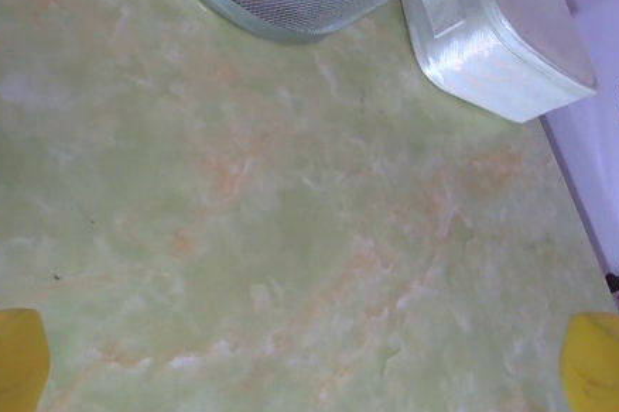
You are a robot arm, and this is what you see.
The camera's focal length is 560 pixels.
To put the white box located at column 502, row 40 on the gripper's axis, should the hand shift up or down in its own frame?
Down.

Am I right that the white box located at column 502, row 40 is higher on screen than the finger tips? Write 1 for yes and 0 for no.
1.

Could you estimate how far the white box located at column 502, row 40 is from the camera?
19.0 in.

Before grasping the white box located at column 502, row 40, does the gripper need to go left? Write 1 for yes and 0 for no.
0

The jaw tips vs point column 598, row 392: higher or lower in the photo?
Higher.

